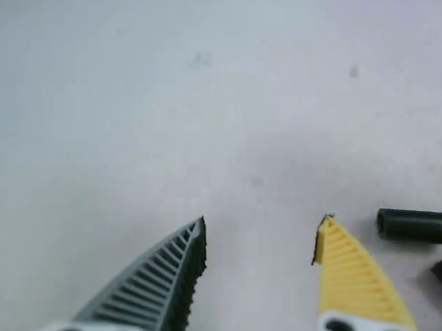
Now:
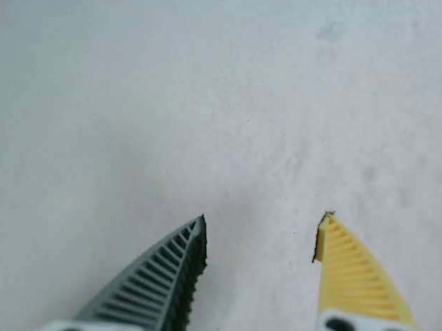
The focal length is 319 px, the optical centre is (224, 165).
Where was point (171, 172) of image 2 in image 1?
[74, 228]
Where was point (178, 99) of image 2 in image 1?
[70, 154]
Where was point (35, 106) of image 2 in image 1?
out of view
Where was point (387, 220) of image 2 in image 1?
[277, 218]
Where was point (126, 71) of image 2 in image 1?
[14, 139]
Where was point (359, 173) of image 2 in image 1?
[248, 182]
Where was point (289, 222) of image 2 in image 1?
hidden
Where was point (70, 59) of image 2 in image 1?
out of view
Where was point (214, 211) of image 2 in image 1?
[123, 254]
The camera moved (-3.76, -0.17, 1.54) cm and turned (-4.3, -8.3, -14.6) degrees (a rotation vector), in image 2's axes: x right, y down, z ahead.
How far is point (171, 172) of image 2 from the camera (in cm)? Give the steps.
In image 1: (74, 228)
Lens distortion: small
Without the rotation = (74, 228) rotated by (4.3, 8.3, 14.6) degrees = (120, 169)
Parallax in x = 120 − 171 = -51 px
Pixels from centre = 120 − 224 = -104 px
Depth = (focal length × move right − pixels from centre × move ahead) ÷ parallax = (319 × (-3.76) − (-104) × 1.54) ÷ (-51) = (-1199.44 − (-160.16)) ÷ (-51) = -1039.28 ÷ (-51) = 20.4 cm
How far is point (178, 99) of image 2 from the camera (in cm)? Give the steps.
In image 1: (70, 154)
Lens distortion: small
Without the rotation = (70, 154) rotated by (4.3, 8.3, 14.6) degrees = (132, 100)
Parallax in x = 132 − 178 = -46 px
Pixels from centre = 132 − 224 = -92 px
Depth = (focal length × move right − pixels from centre × move ahead) ÷ parallax = (319 × (-3.76) − (-92) × 1.54) ÷ (-46) = (-1199.44 − (-141.68)) ÷ (-46) = -1057.76 ÷ (-46) = 23.0 cm
